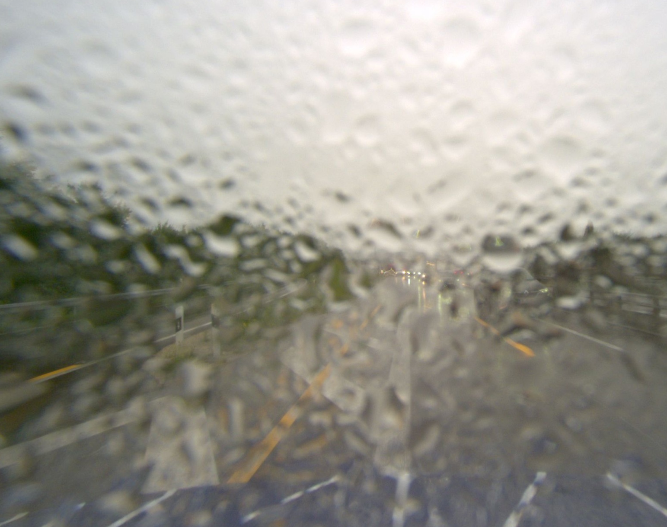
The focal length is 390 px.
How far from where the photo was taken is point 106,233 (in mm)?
27706

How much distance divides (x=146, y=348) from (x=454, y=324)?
8.04 m

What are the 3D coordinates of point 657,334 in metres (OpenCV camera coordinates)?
(6.79, 1.49, 7.03)

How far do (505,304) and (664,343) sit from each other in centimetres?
489

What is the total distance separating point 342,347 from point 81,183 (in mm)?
24680

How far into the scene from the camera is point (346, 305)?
19.8 meters

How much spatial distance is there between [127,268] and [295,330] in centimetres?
2157

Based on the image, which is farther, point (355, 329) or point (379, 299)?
point (379, 299)

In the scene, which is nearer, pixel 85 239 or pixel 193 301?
pixel 85 239

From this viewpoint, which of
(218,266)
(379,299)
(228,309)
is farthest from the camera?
(218,266)

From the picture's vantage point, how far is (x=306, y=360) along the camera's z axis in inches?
303

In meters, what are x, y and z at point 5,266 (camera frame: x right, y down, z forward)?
(-13.33, 0.19, 19.70)

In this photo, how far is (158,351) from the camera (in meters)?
9.82

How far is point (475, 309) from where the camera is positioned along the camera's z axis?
1473cm

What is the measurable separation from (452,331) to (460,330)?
0.22m

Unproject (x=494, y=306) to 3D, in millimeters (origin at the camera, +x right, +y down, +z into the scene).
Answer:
(5215, 1376, 11752)

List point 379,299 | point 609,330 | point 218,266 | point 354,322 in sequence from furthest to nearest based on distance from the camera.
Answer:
point 218,266 → point 379,299 → point 354,322 → point 609,330

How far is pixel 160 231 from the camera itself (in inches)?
1402

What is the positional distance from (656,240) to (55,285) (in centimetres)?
7277

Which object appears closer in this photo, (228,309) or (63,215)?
(228,309)

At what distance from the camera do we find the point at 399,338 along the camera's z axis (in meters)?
9.33

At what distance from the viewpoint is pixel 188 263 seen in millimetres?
38611

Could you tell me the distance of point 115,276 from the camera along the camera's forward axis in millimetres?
27478
